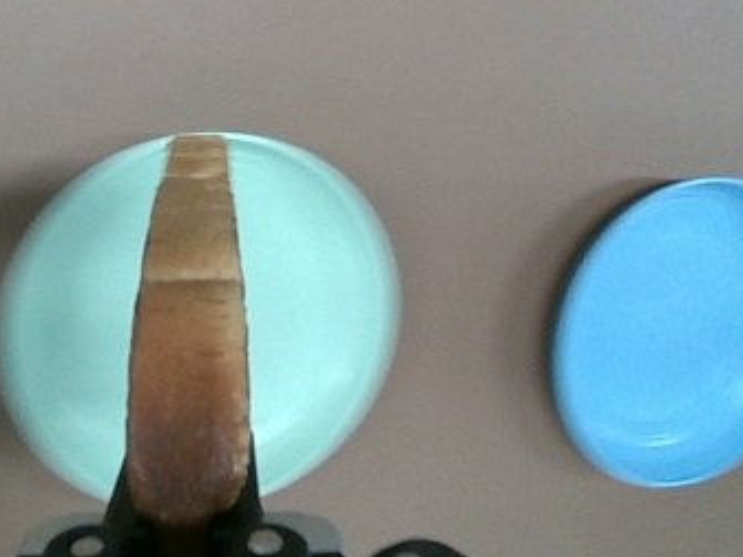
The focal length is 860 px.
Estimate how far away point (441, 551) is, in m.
0.11
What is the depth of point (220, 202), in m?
0.15
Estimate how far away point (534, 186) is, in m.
0.50
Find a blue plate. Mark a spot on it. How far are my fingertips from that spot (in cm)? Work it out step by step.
Where the fingertips would meet: at (192, 476), depth ≈ 16.4 cm
Blue plate: at (688, 337), depth ≈ 53.7 cm
Forward = object depth - fingertip depth = 53.7 - 16.4 = 37.3 cm
Right of the fingertips ≈ 29.0 cm
Down from the fingertips ≈ 5.4 cm
Distance = √(forward² + right² + down²) = √(37.3² + 29.0² + 5.4²) = 47.6 cm
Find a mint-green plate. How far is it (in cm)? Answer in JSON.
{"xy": [315, 248], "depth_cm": 46.0}
